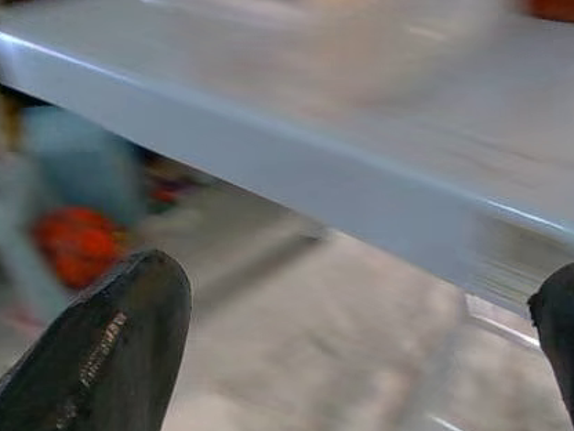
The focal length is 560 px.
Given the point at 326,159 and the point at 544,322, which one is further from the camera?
the point at 326,159

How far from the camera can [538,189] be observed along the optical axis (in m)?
0.176

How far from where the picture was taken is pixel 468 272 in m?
0.198

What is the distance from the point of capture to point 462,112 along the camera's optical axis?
22.5cm

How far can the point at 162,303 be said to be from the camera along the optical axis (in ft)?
0.287

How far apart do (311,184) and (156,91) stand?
0.341ft

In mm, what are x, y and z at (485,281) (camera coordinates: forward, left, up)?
(195, -71, -23)

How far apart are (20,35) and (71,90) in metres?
0.060

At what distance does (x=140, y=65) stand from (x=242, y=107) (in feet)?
0.291

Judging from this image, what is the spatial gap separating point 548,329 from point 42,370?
0.080 metres

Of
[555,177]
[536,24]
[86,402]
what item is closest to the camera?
[86,402]

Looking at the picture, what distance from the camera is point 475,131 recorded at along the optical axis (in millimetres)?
212

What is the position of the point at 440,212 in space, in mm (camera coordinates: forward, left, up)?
(197, -55, 1)

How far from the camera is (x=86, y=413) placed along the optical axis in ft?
0.204

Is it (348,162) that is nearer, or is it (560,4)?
(348,162)

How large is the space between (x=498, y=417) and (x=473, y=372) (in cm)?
9.6

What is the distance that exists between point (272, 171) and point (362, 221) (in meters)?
0.050

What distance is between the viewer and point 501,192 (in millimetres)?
180

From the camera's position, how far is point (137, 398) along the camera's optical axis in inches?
3.01

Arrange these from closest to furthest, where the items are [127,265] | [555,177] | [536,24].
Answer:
[127,265], [555,177], [536,24]

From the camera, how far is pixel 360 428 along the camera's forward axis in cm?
91.0

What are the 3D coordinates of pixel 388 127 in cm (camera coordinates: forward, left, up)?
(22.1, -4.0, 3.4)

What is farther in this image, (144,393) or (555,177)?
(555,177)
